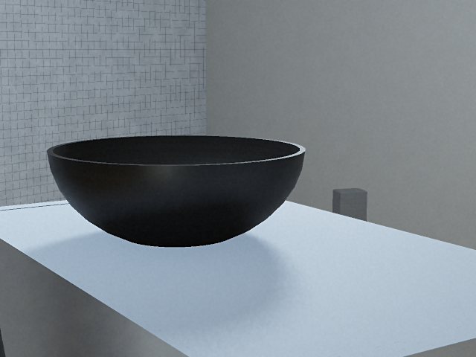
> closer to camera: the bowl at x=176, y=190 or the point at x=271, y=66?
the bowl at x=176, y=190
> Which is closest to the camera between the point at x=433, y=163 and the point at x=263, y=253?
the point at x=263, y=253
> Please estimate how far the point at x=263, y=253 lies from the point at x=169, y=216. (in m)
0.05 meters
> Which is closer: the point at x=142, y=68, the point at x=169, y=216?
the point at x=169, y=216
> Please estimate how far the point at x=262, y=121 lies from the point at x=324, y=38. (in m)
0.52 meters
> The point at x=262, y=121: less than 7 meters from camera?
yes
